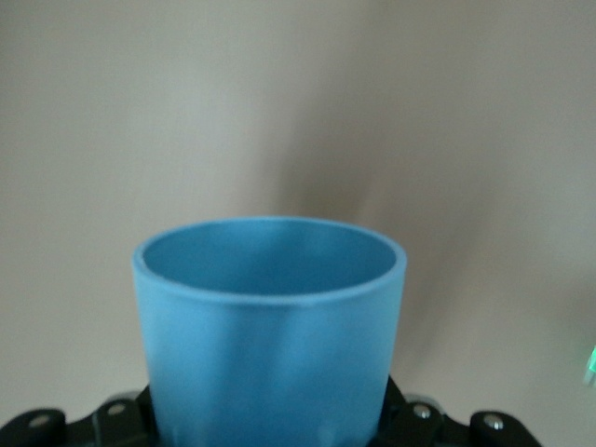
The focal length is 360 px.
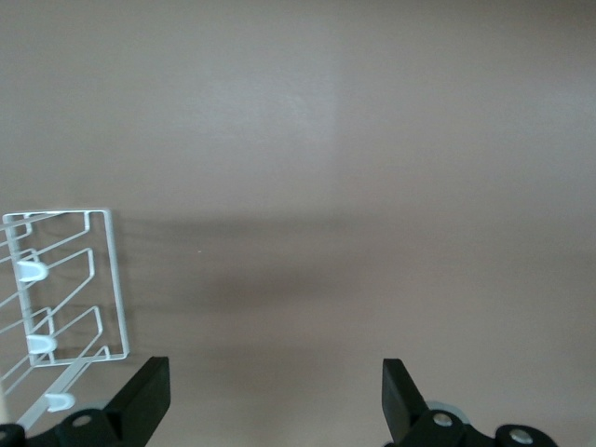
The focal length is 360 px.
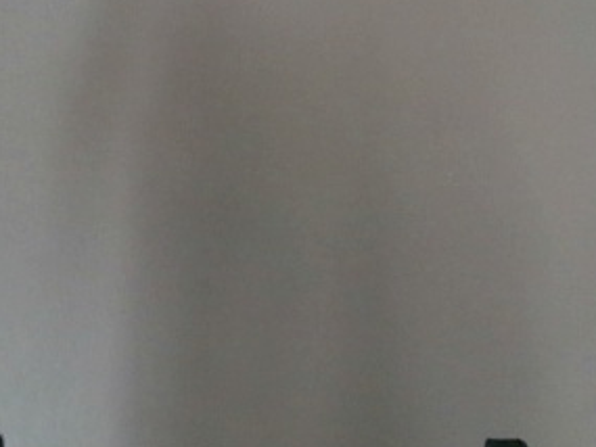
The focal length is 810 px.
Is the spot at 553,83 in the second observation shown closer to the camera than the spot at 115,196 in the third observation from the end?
No.
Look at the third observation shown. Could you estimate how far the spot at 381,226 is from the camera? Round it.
Approximately 22 inches.
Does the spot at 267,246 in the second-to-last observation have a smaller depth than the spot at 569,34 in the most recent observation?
Yes.
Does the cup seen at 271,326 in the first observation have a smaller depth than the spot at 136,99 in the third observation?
Yes.
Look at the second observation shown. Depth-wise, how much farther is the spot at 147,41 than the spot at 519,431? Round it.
Approximately 15 inches.
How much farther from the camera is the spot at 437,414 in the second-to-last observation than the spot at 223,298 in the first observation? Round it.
1 inch.
